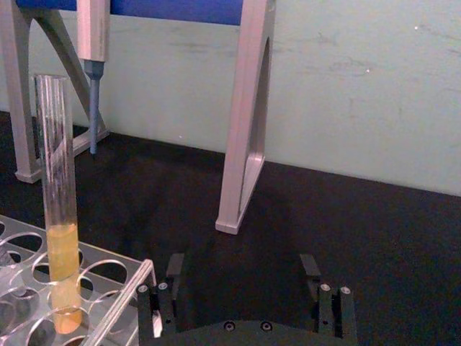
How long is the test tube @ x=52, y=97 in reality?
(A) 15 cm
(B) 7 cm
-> A
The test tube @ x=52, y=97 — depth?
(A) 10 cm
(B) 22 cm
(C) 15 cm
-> C
